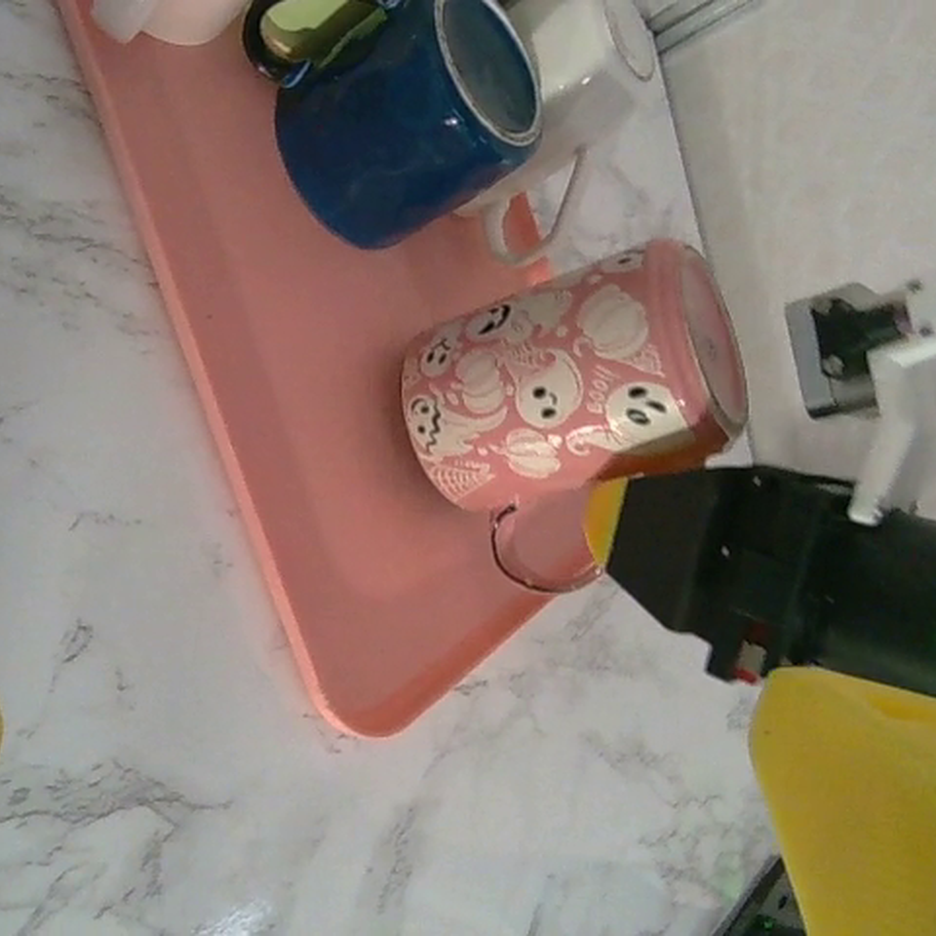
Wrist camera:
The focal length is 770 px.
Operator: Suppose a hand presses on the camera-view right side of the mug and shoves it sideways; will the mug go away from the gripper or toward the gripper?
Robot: toward the gripper
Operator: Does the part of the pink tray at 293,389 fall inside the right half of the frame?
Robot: no
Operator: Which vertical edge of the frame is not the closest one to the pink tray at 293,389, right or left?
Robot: right
